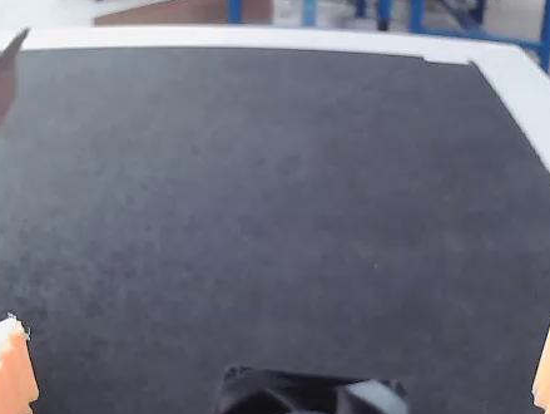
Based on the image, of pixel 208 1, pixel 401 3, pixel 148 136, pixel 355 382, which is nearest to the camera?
pixel 355 382

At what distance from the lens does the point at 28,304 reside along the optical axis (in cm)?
43.0

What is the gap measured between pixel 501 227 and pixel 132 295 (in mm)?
295

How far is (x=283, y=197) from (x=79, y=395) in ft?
0.867

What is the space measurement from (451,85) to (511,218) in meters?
0.343

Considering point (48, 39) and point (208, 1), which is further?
point (208, 1)

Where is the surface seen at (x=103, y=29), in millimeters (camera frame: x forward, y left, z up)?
(1073, 282, 294)

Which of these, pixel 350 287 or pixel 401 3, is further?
pixel 401 3

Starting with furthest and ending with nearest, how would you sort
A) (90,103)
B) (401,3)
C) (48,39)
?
(401,3)
(48,39)
(90,103)

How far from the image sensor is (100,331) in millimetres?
410

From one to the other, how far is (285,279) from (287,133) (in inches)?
9.79

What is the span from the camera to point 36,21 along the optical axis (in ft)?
14.324

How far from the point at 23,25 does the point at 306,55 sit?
392.6cm

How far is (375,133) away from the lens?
69.4cm

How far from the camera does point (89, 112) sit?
2.395 feet

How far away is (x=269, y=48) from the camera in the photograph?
968 mm

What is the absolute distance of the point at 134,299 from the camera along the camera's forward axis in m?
0.439

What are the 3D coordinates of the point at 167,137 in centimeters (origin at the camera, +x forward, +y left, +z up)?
(67.1, 10.6, 6.9)

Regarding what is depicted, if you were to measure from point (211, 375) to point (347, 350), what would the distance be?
0.271 feet

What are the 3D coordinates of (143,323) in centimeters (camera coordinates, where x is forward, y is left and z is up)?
(41.9, 8.2, -7.2)

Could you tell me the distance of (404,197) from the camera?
0.573 m

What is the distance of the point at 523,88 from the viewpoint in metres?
0.887

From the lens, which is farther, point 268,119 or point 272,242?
point 268,119
